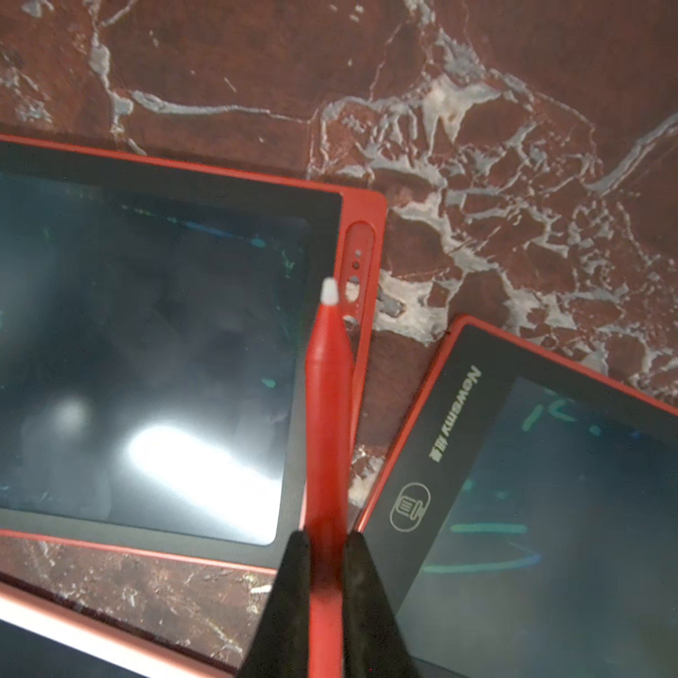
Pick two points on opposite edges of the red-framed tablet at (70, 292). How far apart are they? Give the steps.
Actual size ≈ 14.3 cm
Opposite edges: (35, 536), (91, 149)
Apparent size = √((91 − 35)² + (536 − 149)²) = 391 px
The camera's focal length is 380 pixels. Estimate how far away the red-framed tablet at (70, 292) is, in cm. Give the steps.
Distance = focal length × actual size / apparent size = 380 × 14.3 / 391 = 13.9 cm
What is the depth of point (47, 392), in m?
0.14
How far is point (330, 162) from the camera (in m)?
0.13
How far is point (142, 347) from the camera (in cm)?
14.0
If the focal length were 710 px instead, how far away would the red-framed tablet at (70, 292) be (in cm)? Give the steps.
Distance = focal length × actual size / apparent size = 710 × 14.3 / 391 = 26.0 cm
